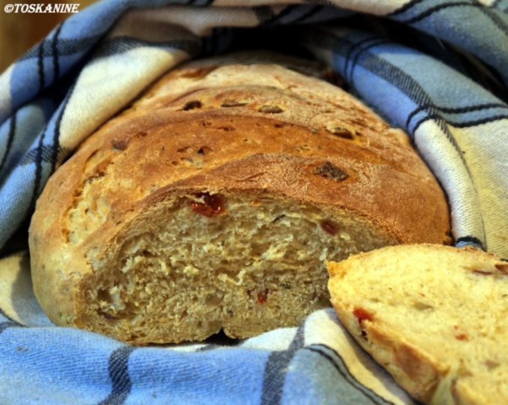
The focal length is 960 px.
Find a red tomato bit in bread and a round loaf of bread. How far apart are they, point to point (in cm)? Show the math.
Red tomato bit in bread: at (208, 205), depth ≈ 39.2 cm
Round loaf of bread: at (224, 206), depth ≈ 39.2 cm
Gap across the image ≈ 0.7 cm
Depth gap = 39.2 - 39.2 = 0.0 cm
Distance = √(gap across the image² + depth gap²) = √(0.7² + 0.0²) = 0.7 cm
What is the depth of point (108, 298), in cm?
40.7
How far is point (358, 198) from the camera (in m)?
0.393
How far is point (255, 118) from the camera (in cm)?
42.8
